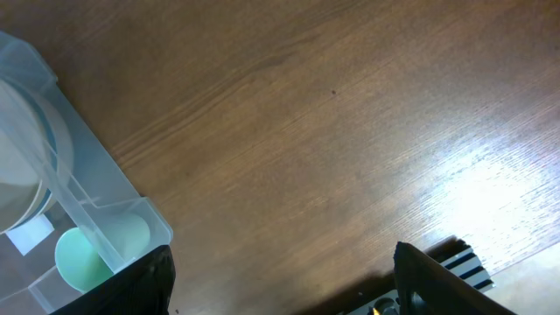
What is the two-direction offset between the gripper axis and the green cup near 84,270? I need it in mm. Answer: 236 left / 197 down
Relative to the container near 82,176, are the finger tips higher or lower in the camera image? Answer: lower
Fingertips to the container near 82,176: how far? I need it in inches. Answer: 16.4
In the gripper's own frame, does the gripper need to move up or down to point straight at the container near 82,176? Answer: down
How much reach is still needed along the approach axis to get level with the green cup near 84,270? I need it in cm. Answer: 18.0
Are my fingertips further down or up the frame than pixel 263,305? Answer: up
